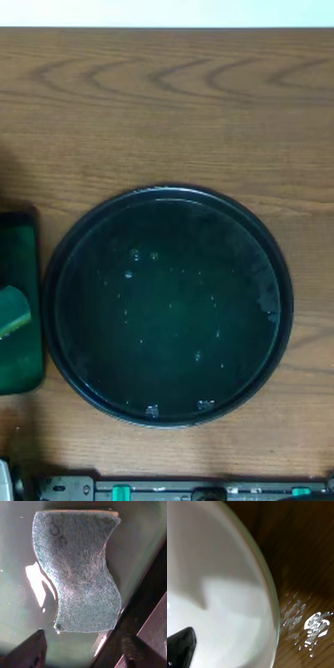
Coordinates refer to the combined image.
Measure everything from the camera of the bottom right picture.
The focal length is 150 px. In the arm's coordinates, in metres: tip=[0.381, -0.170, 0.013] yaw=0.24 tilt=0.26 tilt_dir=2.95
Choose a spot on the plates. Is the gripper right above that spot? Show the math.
Plates: pixel (189, 571)
Spot straight below the gripper: (273, 622)
Error right in the image ≈ -0.070 m
Error up in the image ≈ 0.035 m
Image right, in the arm's axes = (cos(yaw), sin(yaw)) = (cos(0.24), sin(0.24)) = (0.971, 0.238)
Image up, in the arm's axes = (-sin(yaw), cos(yaw)) = (-0.238, 0.971)
Move = error right × image right + error up × image up = -0.070 × (0.971, 0.238) + 0.035 × (-0.238, 0.971) = (-0.076, 0.017) m
Target = tip + move = (0.381, -0.170) + (-0.076, 0.017) = (0.305, -0.153) m
Length of the move = √((-0.076)² + 0.017²) = 0.078 m
Lined up (within 0.02 m)? 0.078 ≥ 0.02, so no
